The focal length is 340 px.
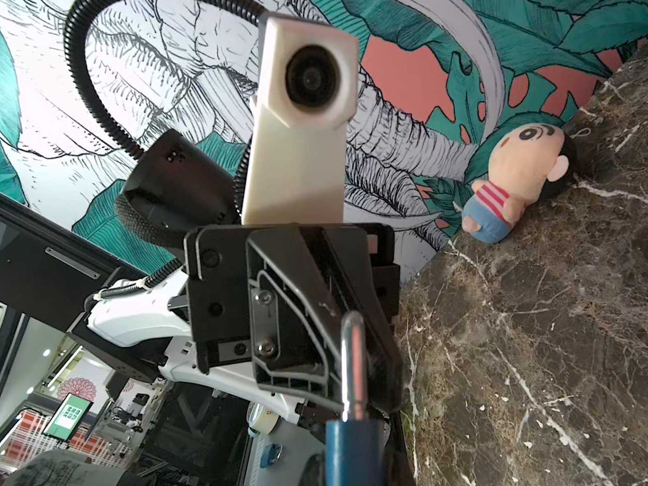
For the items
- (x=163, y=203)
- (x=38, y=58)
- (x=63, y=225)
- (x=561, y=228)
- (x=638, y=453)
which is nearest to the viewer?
(x=163, y=203)

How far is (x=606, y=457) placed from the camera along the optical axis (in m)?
0.259

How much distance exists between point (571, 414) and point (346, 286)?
1.077 feet

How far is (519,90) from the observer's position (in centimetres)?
57.8

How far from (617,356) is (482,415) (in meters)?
0.156

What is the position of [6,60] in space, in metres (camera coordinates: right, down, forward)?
(-0.482, -0.259, 0.597)

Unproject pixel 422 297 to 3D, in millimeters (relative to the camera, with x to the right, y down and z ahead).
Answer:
(185, 98, 616)

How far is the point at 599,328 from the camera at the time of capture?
323mm

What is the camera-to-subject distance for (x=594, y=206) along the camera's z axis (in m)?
0.409

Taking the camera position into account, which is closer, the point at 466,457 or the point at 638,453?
the point at 638,453

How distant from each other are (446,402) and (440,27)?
0.526 m

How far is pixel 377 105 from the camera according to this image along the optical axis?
1.968ft

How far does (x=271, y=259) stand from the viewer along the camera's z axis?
0.127 m

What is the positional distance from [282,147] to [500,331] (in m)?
0.398

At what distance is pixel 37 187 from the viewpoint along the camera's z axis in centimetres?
70.1

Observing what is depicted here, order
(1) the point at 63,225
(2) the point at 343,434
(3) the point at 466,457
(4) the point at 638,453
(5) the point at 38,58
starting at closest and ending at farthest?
(2) the point at 343,434 < (4) the point at 638,453 < (3) the point at 466,457 < (5) the point at 38,58 < (1) the point at 63,225

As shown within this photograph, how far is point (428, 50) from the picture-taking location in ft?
1.842

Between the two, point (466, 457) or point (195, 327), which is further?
point (466, 457)

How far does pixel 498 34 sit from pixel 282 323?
60.4cm

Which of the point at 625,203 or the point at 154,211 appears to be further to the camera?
the point at 625,203

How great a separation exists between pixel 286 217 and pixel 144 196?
9.8cm

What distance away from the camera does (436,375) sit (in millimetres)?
478

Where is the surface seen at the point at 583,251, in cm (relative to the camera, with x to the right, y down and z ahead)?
(31.3, 1.1, 38.7)
